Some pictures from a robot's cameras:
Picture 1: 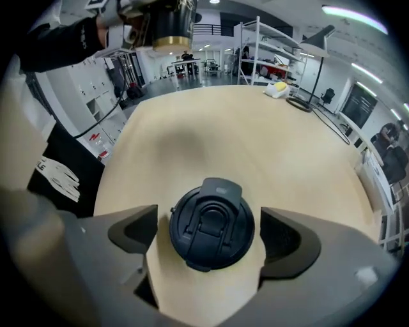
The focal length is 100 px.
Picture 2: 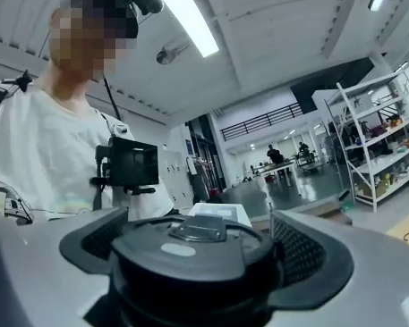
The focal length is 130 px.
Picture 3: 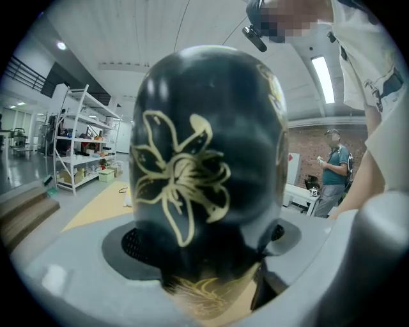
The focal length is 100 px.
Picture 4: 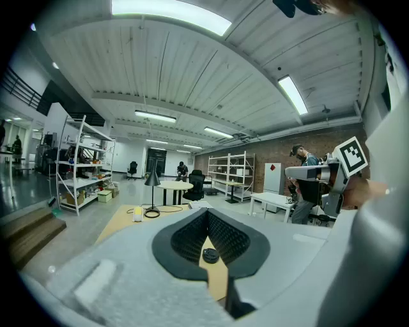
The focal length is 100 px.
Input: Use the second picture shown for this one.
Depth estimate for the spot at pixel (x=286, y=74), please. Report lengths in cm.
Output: 191.6 centimeters.
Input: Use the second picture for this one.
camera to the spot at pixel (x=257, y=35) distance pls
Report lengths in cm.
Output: 124.0 centimeters.
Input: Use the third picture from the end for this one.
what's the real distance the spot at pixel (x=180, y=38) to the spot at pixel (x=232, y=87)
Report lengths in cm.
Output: 145.9 centimeters.
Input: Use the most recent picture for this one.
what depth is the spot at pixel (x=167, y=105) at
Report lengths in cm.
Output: 216.8 centimeters.
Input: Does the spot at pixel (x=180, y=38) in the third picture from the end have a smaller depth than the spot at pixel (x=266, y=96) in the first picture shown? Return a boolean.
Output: False
